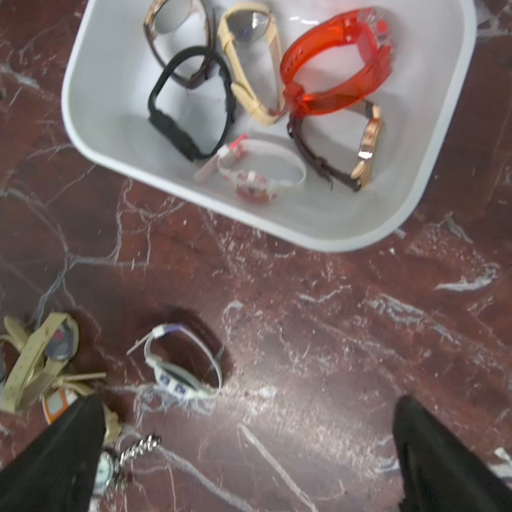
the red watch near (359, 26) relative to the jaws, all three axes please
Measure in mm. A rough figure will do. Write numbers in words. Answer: Seventy-eight millimetres right, then ninety-four millimetres up, then one hundred ninety-eight millimetres forward
